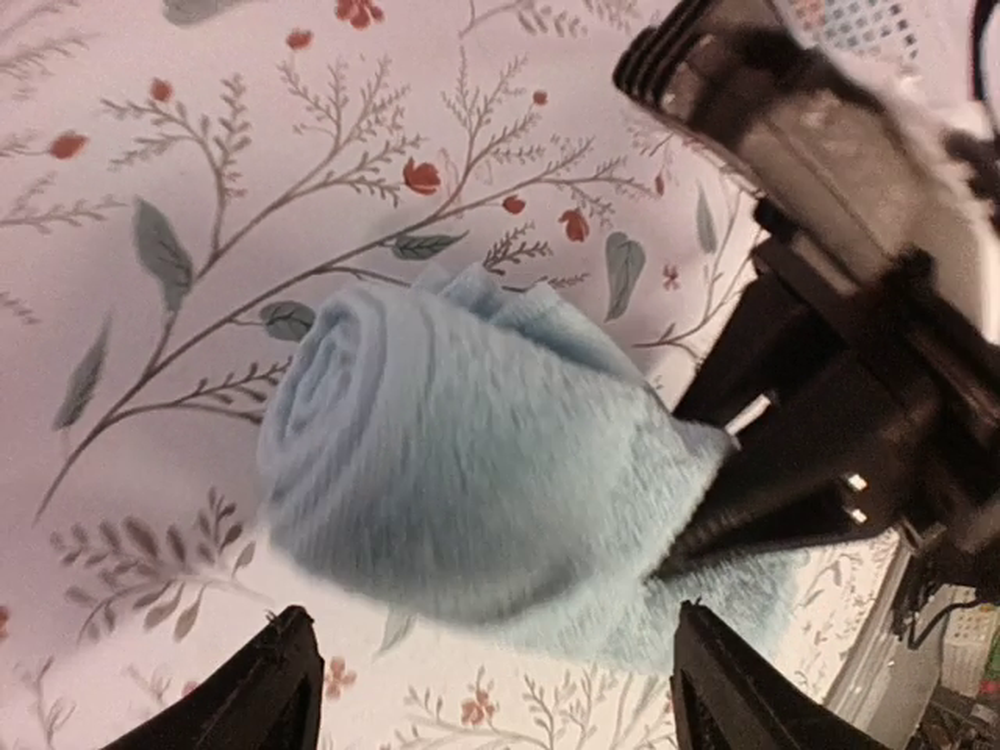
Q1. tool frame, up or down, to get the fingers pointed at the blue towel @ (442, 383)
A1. up

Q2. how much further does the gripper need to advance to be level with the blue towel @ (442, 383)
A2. 19 mm

